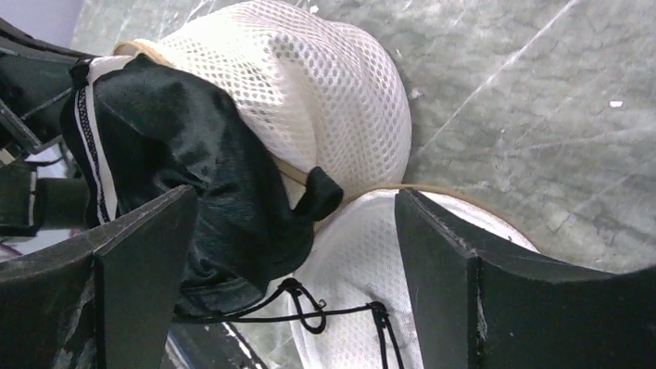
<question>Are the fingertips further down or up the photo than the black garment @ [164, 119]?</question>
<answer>down</answer>
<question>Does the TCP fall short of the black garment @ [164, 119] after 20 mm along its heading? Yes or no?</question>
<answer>yes</answer>
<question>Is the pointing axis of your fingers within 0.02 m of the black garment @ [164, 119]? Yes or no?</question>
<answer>no</answer>
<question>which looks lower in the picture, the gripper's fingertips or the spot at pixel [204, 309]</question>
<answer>the spot at pixel [204, 309]</answer>
